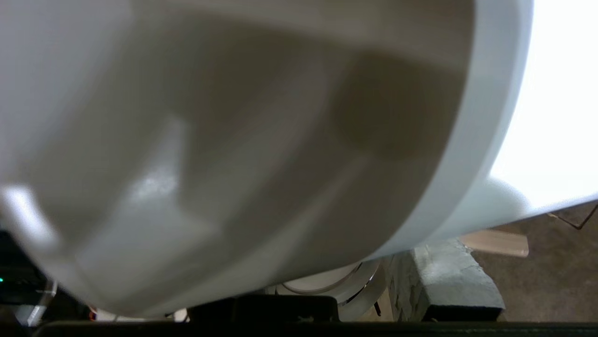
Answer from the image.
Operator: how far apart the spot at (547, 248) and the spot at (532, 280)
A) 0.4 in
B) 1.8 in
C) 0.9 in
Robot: B)
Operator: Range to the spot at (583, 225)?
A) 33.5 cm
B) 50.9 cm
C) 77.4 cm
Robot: A)
